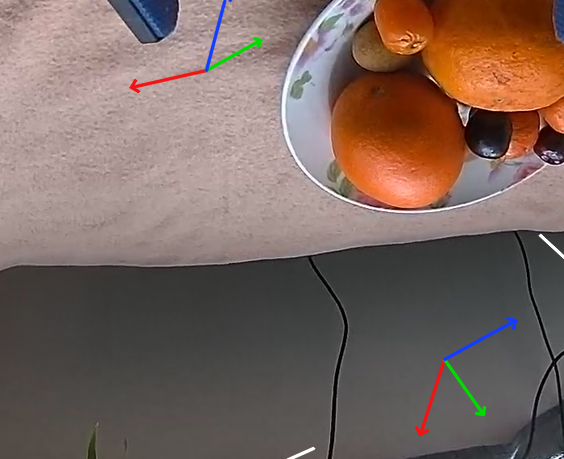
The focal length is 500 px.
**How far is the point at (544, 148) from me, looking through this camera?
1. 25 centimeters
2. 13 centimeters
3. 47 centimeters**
1.

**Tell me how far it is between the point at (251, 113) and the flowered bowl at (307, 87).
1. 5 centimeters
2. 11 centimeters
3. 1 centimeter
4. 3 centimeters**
1.

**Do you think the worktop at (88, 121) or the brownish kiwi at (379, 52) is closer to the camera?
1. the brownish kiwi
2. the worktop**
1.

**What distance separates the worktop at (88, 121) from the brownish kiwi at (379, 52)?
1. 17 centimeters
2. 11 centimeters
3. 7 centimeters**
1.

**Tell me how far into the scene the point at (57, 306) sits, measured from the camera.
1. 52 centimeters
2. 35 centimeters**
1.

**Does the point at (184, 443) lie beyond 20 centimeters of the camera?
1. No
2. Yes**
2.

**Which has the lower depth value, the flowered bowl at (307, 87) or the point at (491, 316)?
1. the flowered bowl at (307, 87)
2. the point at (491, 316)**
1.

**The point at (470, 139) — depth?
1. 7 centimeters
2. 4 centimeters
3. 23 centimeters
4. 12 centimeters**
3.

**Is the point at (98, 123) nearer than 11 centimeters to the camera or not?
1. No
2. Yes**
1.

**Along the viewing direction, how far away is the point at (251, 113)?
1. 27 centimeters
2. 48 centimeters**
1.

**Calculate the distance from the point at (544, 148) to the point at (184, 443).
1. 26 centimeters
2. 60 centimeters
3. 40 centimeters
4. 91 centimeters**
3.

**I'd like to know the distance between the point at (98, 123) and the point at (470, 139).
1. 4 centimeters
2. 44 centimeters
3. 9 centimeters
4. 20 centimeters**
4.

